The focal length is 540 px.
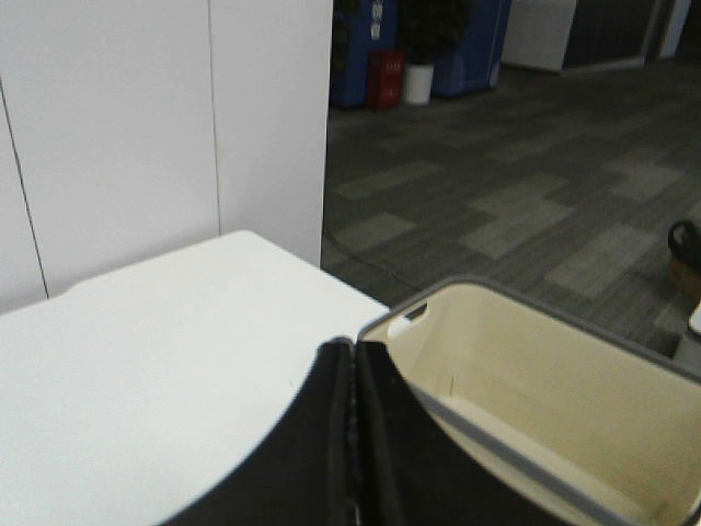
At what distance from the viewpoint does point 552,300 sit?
7.736ft

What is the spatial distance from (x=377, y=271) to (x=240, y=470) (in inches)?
96.54

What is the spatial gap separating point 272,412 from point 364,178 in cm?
289.7

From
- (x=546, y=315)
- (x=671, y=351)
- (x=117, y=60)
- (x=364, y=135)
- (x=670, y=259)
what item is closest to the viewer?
(x=546, y=315)

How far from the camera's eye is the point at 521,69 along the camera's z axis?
717.9 cm

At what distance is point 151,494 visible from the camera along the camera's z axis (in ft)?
2.179

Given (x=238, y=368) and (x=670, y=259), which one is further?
(x=670, y=259)

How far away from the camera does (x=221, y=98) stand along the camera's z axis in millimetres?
1210

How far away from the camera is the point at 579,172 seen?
3821mm

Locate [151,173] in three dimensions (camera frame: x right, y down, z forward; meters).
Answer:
(-0.412, -0.136, 1.136)

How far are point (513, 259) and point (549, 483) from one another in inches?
90.64

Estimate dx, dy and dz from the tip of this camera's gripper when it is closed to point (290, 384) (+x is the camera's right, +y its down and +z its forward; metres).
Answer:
(-0.091, 0.197, 0.730)

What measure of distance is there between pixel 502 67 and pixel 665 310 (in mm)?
5689

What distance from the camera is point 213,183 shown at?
127.3 centimetres

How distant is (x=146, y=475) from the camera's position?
2.255ft

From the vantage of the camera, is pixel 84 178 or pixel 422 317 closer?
pixel 422 317

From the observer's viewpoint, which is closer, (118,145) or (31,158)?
(31,158)

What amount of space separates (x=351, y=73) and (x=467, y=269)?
318.3 centimetres

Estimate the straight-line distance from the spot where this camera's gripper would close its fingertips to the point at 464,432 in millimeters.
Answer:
439

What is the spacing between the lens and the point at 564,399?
2.312 feet

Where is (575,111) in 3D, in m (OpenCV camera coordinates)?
(2.240, -1.259, 5.381)

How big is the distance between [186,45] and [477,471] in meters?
1.161

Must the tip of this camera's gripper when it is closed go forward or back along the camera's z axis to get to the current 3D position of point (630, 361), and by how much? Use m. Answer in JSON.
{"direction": "forward", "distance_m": 0.515}

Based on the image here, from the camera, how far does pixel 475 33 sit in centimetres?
585.5

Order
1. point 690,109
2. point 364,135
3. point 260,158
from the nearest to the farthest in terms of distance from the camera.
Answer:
point 260,158 → point 364,135 → point 690,109

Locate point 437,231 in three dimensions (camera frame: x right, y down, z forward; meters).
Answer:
(0.481, -0.038, 2.926)

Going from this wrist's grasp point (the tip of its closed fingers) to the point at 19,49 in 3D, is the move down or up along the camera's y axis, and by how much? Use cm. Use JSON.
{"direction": "up", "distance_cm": 33.4}
